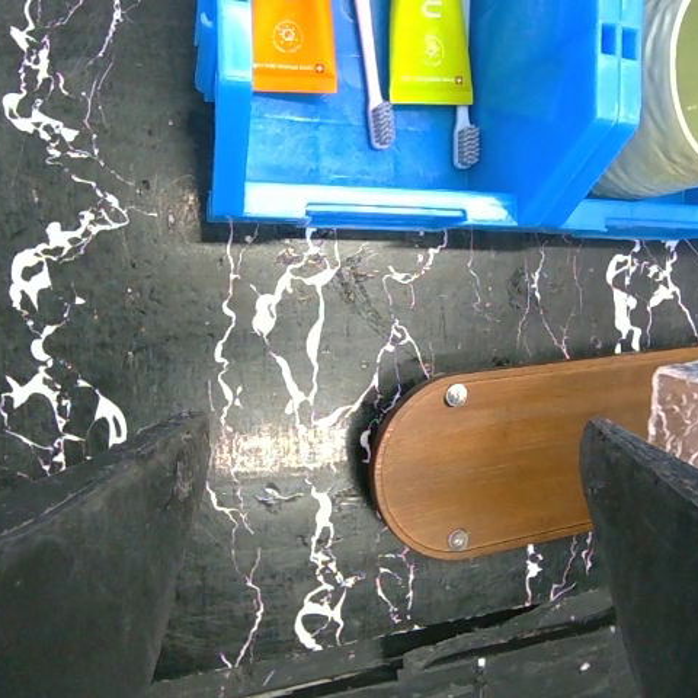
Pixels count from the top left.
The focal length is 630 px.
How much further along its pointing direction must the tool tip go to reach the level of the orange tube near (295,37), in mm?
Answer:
219 mm
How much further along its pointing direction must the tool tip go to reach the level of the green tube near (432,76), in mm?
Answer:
231 mm
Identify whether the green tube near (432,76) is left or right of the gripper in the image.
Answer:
right
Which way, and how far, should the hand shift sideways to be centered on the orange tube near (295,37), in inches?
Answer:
left: 1.9 in
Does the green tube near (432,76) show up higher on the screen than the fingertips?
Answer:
yes
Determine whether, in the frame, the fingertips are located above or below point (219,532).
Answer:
above
